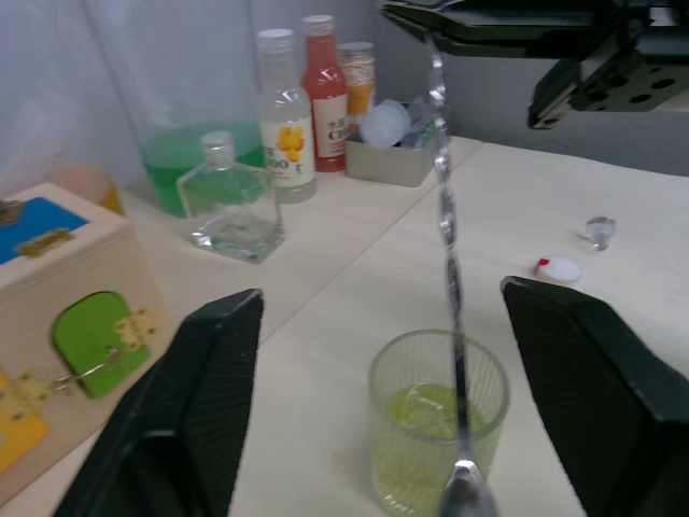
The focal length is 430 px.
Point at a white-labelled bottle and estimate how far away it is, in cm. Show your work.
Location: (284, 120)
Edges: (276, 29), (293, 203)
Apparent span = √((293 - 276)² + (203 - 29)²) = 175 px
Physical span ≈ 19.6 cm
Depth = focal length × physical span / apparent span = 430 × 19.6 / 175 = 48.2 cm
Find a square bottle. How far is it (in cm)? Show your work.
Location: (231, 198)
Edges: (212, 131), (245, 261)
Apparent span = √((245 - 212)² + (261 - 131)²) = 134 px
Physical span ≈ 13.2 cm
Depth = focal length × physical span / apparent span = 430 × 13.2 / 134 = 42.4 cm
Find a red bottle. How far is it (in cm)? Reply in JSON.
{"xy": [322, 91], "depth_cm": 55.1}
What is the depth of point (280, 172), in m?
0.514
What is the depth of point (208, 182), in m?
0.418
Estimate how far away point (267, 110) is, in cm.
48.4
